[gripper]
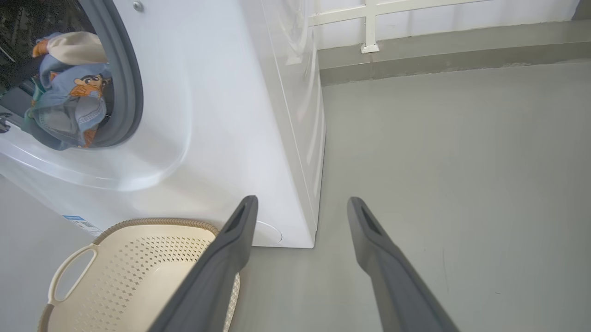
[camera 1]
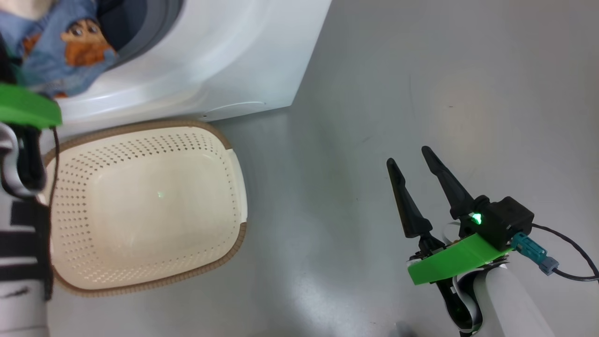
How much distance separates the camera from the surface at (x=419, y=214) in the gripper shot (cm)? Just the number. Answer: 45.2
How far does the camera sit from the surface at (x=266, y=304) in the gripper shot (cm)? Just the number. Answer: 39.6
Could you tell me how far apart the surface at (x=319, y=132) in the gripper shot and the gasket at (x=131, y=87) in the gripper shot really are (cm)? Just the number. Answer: 38.5
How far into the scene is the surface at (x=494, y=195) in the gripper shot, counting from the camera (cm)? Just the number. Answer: 44.3
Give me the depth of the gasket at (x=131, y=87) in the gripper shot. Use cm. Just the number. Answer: 24.1
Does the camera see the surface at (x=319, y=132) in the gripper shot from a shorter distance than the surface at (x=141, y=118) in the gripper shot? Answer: no
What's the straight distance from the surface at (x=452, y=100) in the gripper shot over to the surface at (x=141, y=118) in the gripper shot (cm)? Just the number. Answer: 79.6
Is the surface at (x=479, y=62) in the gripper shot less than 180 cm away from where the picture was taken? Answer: yes
